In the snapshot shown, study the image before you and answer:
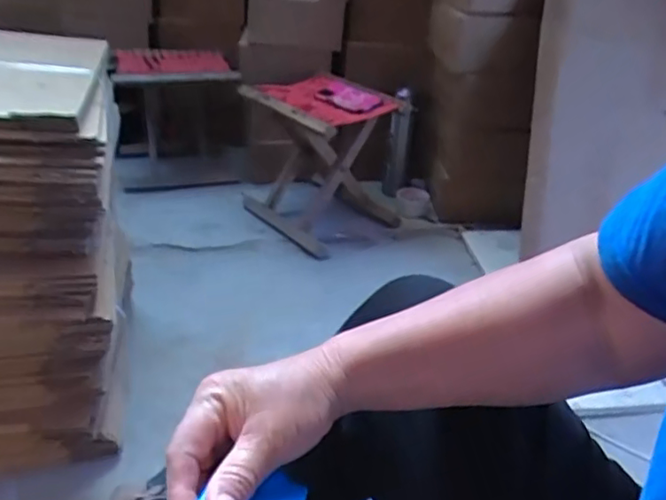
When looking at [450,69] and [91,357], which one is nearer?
[91,357]

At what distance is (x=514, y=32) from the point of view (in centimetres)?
133.9

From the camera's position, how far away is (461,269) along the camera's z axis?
4.546 ft

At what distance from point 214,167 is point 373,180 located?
22.27 inches

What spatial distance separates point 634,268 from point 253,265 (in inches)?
42.92

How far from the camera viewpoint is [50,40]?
1029 millimetres

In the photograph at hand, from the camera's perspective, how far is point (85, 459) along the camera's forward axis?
88.6 cm

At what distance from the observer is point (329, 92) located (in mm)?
1485

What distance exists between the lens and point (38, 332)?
74.0 centimetres

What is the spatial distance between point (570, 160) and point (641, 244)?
3.403ft

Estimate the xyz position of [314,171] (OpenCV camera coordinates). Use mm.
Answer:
(-50, -217, 1681)

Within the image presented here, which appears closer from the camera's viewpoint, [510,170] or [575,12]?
[575,12]

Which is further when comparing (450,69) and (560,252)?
(450,69)

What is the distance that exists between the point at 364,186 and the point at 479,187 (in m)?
0.33

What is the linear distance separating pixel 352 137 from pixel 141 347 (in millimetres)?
692

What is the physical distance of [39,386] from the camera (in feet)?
2.56

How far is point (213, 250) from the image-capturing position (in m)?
1.46

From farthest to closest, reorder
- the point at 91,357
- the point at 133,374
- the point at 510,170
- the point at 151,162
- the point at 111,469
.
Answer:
the point at 151,162 → the point at 510,170 → the point at 133,374 → the point at 111,469 → the point at 91,357

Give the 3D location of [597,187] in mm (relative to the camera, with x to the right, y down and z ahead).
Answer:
(593, -140, 1359)

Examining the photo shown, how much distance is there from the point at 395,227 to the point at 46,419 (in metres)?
0.97

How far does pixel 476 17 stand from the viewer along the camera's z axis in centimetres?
129.7

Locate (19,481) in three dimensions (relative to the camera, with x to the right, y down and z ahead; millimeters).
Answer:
(-447, 330, 863)

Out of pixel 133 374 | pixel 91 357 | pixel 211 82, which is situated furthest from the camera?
pixel 211 82
